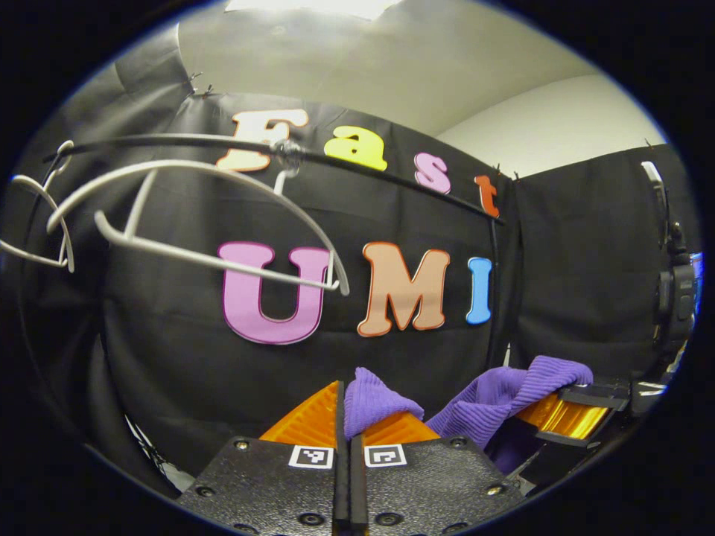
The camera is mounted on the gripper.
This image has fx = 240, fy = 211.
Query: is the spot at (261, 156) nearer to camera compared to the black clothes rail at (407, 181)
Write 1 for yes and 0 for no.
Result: 0
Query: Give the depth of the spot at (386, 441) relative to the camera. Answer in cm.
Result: 7.7 cm
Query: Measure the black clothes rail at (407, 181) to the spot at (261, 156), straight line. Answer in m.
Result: 0.489 m
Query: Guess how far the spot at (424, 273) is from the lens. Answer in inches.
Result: 27.3 in
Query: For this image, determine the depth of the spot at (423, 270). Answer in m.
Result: 0.694 m
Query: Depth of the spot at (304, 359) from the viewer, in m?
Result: 0.574 m
